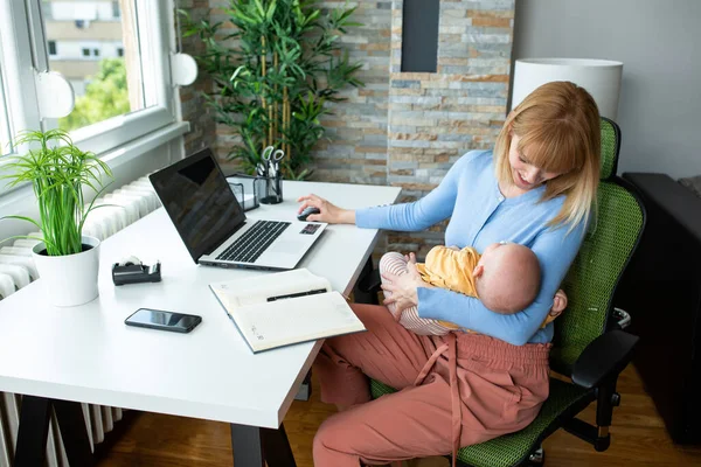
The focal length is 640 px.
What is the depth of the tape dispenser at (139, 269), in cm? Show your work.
Edge pixels: (111, 272), (160, 268)
True span across the view ≈ 11.7 cm
Span in pixels = √((160 − 111)² + (272 − 268)²) = 49 px
Depth = focal length × true span / span in pixels = 640 × 11.7 / 49 = 152.8 cm
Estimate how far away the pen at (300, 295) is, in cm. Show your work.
Edge pixels: (266, 299), (327, 289)
True span across the view ≈ 13.9 cm
Span in pixels = √((327 − 266)² + (299 − 289)²) = 62 px
Depth = focal length × true span / span in pixels = 640 × 13.9 / 62 = 143.5 cm
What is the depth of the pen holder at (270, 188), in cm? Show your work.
Edge pixels: (269, 176), (269, 204)
True span across the view ≈ 9.1 cm
Span in pixels = 204 − 176 = 28 px
Depth = focal length × true span / span in pixels = 640 × 9.1 / 28 = 208.0 cm
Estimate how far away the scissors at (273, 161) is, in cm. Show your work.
Edge pixels: (272, 145), (272, 177)
True span across the view ≈ 10.6 cm
Span in pixels = 177 − 145 = 32 px
Depth = focal length × true span / span in pixels = 640 × 10.6 / 32 = 212.0 cm
